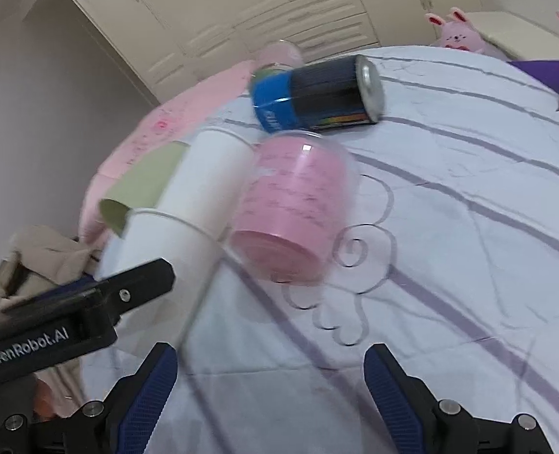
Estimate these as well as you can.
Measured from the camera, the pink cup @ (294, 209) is 5.7 in away.
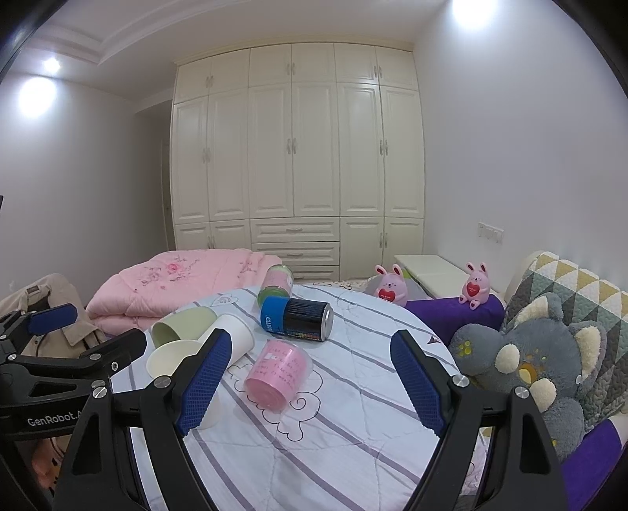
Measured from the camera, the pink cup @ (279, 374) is 9.5 in away.
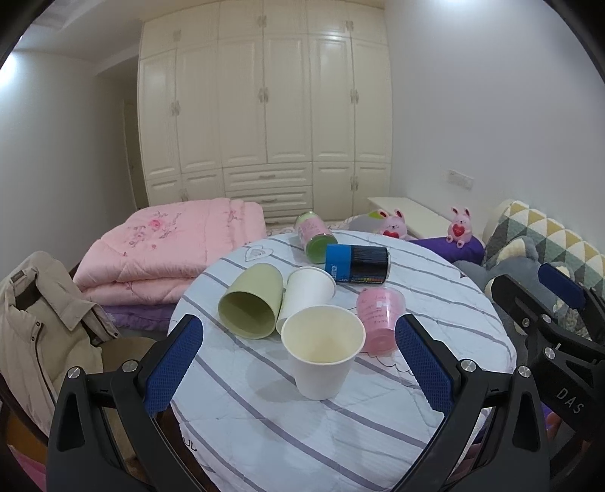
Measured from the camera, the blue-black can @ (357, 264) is 14.6 in away.
